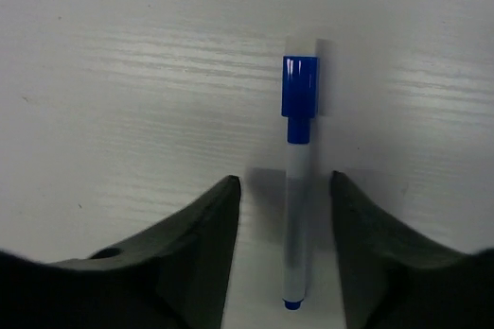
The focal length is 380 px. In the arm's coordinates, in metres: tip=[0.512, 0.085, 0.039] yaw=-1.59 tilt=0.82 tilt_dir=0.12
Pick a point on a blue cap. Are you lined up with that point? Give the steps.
Blue cap: pixel (300, 69)
Where the gripper would land if lowered vertically: (285, 181)
Offset right in the image: about 0.008 m
Offset up in the image: about 0.042 m
Image right, in the arm's axes = (cos(yaw), sin(yaw)) = (cos(-1.59), sin(-1.59)) = (-0.019, -1.000)
Image up, in the arm's axes = (-sin(yaw), cos(yaw)) = (1.000, -0.019)
Move = offset right * image right + offset up * image up = 0.008 * (-0.019, -1.000) + 0.042 * (1.000, -0.019) = (0.042, -0.009) m
Target = tip + move = (0.512, 0.085) + (0.042, -0.009) = (0.554, 0.076) m
Length of the move = sqrt(0.042^2 + (-0.009)^2) = 0.043 m
Lined up (within 0.02 m)? 0.043 >= 0.02, so no
